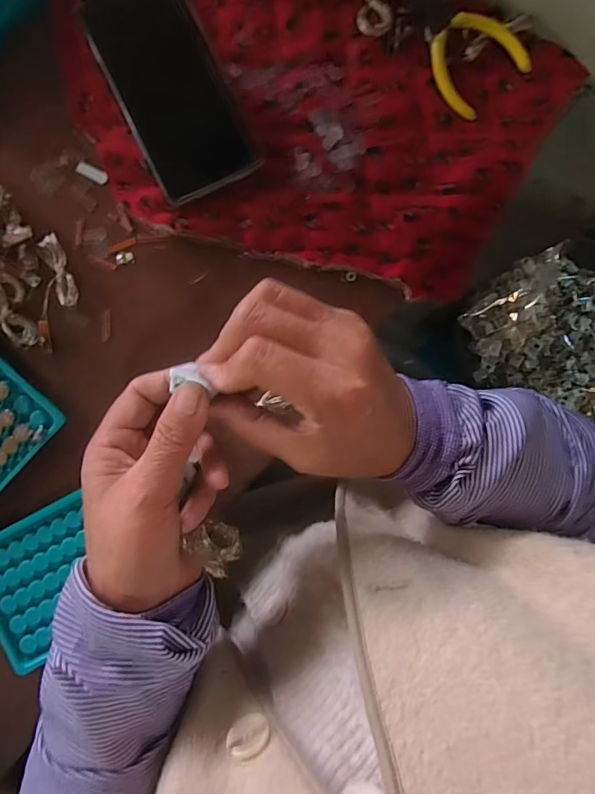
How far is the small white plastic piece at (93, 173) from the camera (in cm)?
33.8
